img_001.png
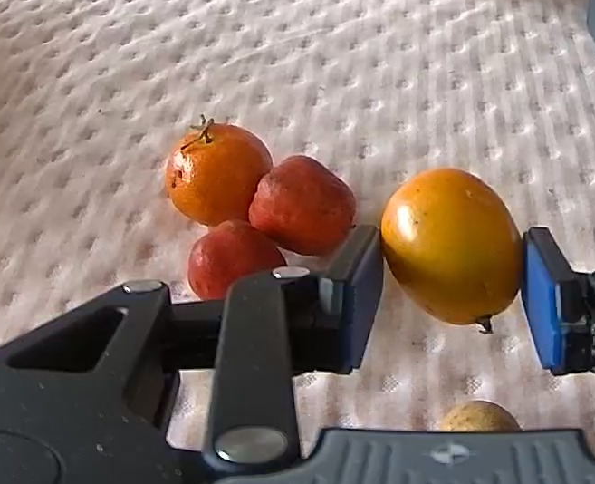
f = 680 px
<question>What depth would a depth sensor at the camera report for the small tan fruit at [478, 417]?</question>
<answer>17.8 centimeters</answer>
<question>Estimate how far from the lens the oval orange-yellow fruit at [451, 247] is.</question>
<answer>13.8 centimeters</answer>
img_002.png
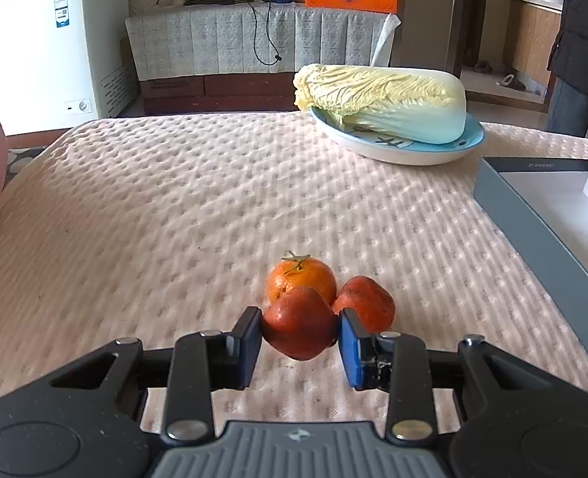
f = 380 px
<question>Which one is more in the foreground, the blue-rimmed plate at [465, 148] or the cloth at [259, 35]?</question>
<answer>the blue-rimmed plate</answer>
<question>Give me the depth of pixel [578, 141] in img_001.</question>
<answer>26.6 centimeters</answer>
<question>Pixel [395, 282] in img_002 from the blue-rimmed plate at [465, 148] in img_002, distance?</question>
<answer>18.8 centimeters</answer>
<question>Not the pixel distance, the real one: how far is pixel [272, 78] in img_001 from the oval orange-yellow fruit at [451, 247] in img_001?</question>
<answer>19.8 centimeters</answer>
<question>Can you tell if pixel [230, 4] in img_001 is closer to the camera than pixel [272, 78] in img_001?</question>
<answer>no</answer>
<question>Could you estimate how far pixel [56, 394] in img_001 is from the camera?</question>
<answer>7.6 centimeters</answer>
